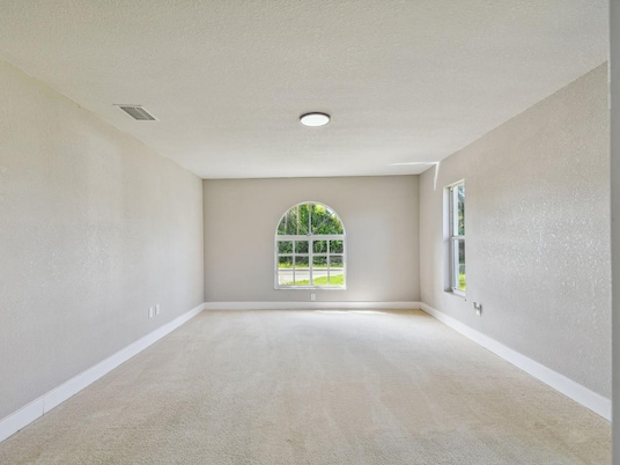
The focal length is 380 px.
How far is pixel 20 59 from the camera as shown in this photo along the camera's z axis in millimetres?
2360

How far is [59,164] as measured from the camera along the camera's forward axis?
114 inches

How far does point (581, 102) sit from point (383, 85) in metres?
1.43

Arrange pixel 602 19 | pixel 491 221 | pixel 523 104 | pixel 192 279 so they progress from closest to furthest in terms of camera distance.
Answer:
1. pixel 602 19
2. pixel 523 104
3. pixel 491 221
4. pixel 192 279

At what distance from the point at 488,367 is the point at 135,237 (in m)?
3.86

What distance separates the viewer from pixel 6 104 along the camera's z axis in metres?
2.39

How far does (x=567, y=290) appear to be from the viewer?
2972 millimetres

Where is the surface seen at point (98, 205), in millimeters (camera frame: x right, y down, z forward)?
(-1938, -248, 3419)

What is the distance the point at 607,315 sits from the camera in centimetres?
259

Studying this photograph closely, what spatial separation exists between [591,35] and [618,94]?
2336 mm

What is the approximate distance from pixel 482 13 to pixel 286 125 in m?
2.10

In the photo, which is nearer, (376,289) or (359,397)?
(359,397)

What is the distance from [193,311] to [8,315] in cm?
388

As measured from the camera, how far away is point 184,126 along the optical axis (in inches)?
148

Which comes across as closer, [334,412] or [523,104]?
[334,412]

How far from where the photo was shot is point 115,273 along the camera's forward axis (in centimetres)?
367

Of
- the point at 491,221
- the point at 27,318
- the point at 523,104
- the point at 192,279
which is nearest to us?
the point at 27,318

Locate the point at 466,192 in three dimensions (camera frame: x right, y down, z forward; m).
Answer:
(1.93, -0.49, 4.76)

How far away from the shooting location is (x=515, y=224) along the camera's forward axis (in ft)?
12.1

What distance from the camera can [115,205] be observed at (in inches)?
146

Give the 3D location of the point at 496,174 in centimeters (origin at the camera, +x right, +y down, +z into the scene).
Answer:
(194, -61, 402)

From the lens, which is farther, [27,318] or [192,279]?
[192,279]

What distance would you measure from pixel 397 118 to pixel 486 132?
121cm
